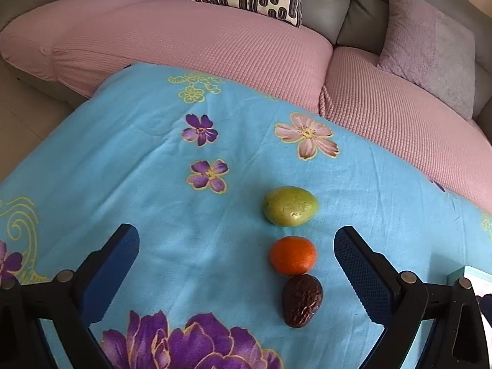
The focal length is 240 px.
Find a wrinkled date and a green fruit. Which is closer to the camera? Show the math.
Wrinkled date: pixel (302, 294), depth ≈ 15.0 cm
Green fruit: pixel (287, 205), depth ≈ 19.9 cm
Compare the depths: 15.0 < 19.9
Answer: wrinkled date
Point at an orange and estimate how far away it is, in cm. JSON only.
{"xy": [293, 256], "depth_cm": 17.0}
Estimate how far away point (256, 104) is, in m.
0.315
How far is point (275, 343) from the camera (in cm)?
14.0
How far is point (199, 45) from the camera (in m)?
0.439
